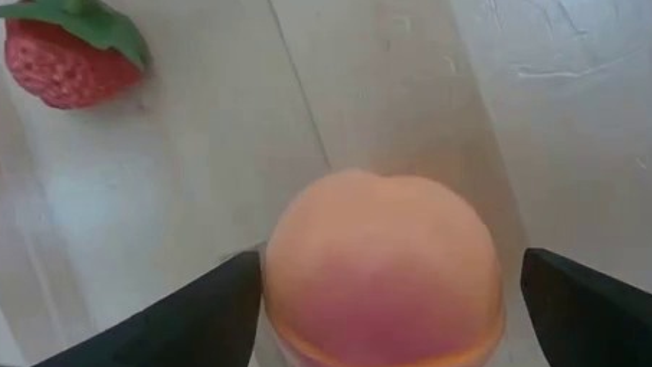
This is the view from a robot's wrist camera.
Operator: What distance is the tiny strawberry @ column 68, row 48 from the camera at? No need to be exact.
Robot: Approximately 12 cm.
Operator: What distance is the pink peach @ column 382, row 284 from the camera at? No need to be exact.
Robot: Approximately 9 cm.
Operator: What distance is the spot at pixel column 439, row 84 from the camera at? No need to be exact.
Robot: Approximately 12 cm.
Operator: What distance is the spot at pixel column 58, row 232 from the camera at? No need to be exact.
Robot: Approximately 16 cm.
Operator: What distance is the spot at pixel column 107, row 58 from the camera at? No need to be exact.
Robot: Approximately 12 cm.
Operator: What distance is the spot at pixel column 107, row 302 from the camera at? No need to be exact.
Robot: Approximately 16 cm.
